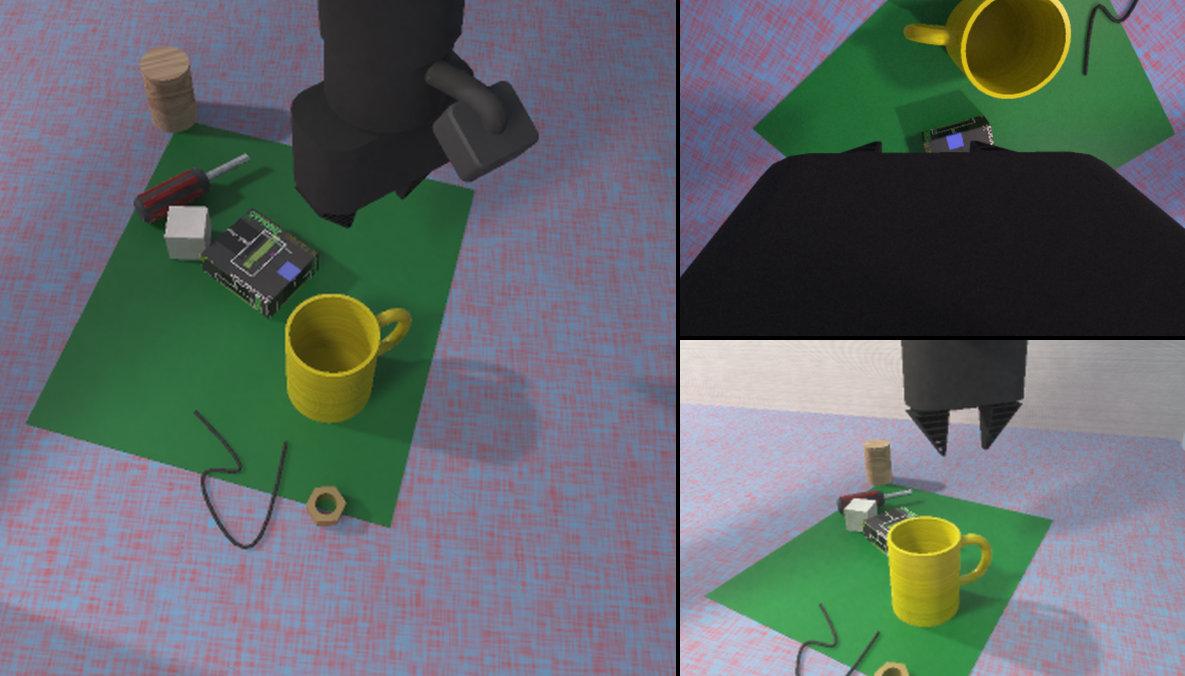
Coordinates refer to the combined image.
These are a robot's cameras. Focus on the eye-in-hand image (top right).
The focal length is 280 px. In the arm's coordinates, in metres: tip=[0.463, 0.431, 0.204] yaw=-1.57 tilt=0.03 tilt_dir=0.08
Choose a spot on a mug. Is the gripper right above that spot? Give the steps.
Mug: at (1004, 39)
Where the gripper would land: (915, 78)
Error right in the image ≈ 0.079 m
Error up in the image ≈ 0.036 m
Image right, in the arm's axes = (cos(yaw), sin(yaw)) = (cos(-1.57), sin(-1.57)) = (0.001, -1.000)
Image up, in the arm's axes = (-sin(yaw), cos(yaw)) = (1.000, 0.001)
Move = error right * image right + error up * image up = 0.079 * (0.001, -1.000) + 0.036 * (1.000, 0.001) = (0.036, -0.079) m
Target = tip + move = (0.463, 0.431) + (0.036, -0.079) = (0.499, 0.352) m
Distance to move = sqrt(0.036^2 + (-0.079)^2) = 0.087 m
Lined up (within 0.02 m)? 0.087 >= 0.02, so no
